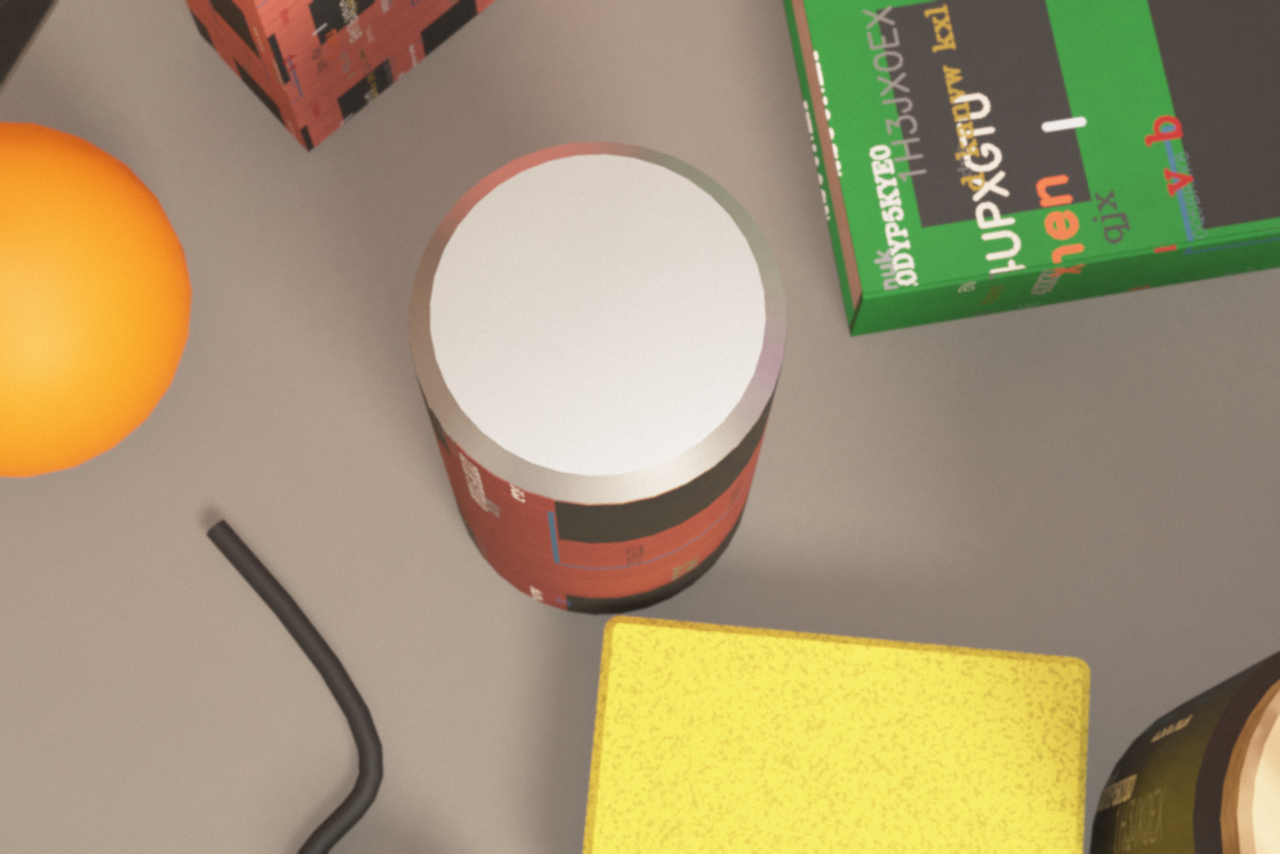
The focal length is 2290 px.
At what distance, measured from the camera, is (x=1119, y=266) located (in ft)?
1.66

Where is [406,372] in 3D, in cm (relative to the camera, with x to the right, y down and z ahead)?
(-5.3, -1.2, 52.0)

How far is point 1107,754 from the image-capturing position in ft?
1.64

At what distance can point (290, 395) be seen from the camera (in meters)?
0.52

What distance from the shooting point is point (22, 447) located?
468 millimetres

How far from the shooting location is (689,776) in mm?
472

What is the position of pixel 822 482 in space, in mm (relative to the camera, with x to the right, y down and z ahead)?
(41, 12, 514)

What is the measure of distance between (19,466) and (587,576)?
12.1cm

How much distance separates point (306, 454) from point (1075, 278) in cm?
17.6

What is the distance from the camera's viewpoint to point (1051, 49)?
1.670 ft

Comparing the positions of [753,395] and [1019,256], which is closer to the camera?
[753,395]

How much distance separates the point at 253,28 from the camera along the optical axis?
47.4cm

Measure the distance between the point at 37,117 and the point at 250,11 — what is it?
95 millimetres

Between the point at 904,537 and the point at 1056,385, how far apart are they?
5.0cm

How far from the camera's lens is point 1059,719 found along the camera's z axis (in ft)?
1.56

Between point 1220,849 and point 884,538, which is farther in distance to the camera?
point 884,538

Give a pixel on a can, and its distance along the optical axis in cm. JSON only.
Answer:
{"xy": [599, 370], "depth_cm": 39.4}

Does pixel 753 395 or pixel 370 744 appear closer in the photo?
pixel 753 395
